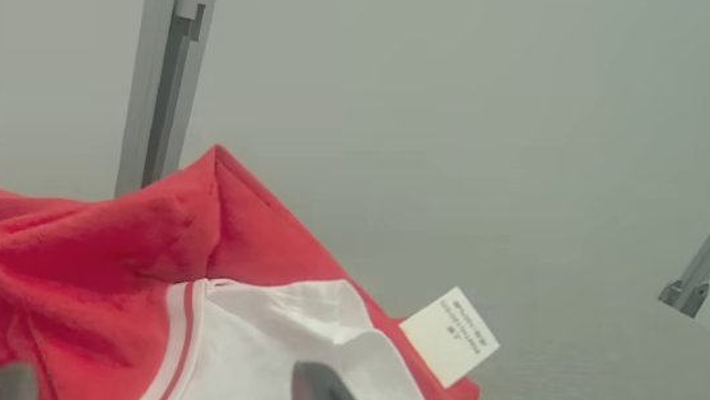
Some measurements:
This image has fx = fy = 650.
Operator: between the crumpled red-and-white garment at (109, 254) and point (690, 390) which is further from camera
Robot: Point (690, 390)
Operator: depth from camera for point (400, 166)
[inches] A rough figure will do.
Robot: 34 in
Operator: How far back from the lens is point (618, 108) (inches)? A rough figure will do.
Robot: 39 in
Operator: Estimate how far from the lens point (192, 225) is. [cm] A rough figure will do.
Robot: 21 cm
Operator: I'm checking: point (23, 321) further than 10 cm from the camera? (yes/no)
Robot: Yes
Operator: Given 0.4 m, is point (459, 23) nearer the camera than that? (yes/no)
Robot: No
